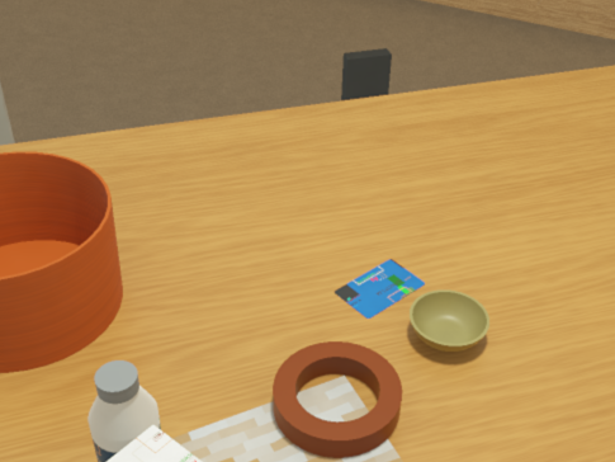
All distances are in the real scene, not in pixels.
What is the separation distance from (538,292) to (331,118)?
41.2 cm

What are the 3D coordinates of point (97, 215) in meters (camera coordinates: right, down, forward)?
(-0.217, -0.016, 0.877)

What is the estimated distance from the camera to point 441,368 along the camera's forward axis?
795 millimetres

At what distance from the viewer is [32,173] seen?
0.88m

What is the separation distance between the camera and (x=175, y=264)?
910mm

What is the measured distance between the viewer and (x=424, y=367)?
0.80m

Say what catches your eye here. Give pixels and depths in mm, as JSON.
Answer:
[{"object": "bowl", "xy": [449, 320], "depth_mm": 842}, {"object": "card", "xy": [379, 288], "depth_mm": 883}]

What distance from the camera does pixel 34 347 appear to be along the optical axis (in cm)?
77.3

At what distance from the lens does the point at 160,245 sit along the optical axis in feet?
3.07

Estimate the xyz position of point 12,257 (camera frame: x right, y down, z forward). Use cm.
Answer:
(-31.5, 2.8, 90.9)

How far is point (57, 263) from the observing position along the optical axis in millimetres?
734

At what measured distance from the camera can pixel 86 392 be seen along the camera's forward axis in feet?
2.52
